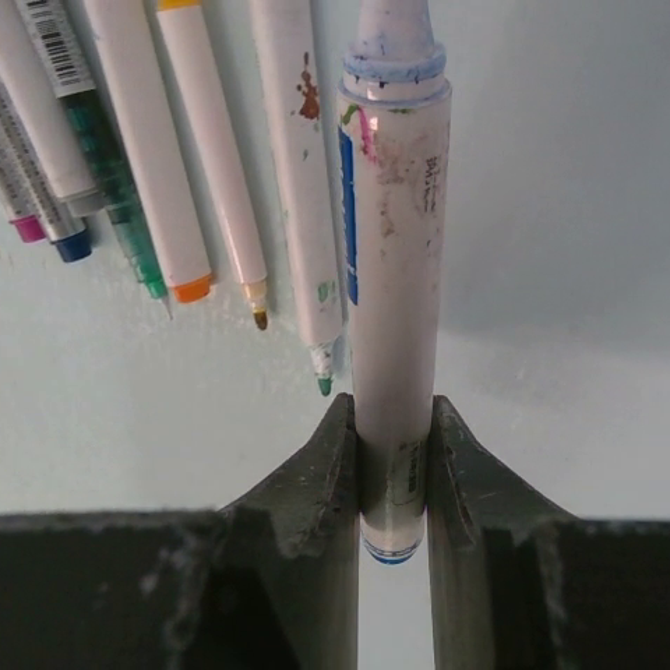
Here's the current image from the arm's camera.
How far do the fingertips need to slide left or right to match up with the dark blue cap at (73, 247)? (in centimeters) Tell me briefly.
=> I'd say 9.4 cm left.
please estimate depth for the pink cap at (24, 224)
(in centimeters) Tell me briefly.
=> Somewhere near 17.2 cm.
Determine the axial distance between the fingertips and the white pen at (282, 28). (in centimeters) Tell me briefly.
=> 5.1 cm ahead.
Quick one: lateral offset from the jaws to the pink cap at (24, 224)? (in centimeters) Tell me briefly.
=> 10.7 cm left, approximately.
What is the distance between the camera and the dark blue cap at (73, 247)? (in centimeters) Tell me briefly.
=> About 17.4 cm from the camera.
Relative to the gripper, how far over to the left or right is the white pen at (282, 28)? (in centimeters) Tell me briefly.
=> 2.4 cm left, more or less.
